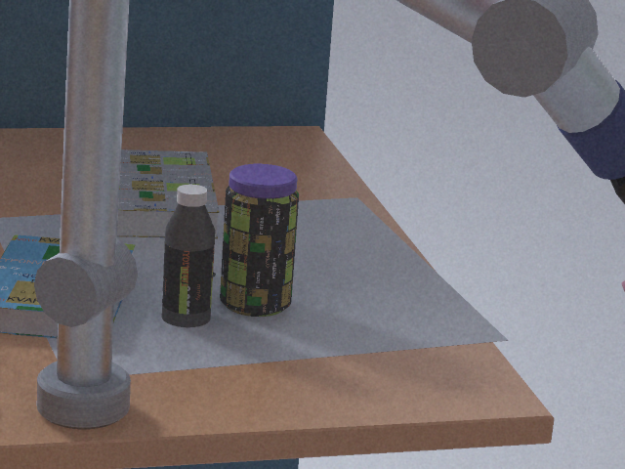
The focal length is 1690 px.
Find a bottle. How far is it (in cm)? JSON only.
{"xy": [188, 260], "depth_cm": 169.1}
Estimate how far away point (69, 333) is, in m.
1.484
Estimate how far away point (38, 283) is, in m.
1.469
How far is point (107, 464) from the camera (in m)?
1.492
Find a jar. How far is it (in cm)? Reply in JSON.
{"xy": [259, 239], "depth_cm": 171.8}
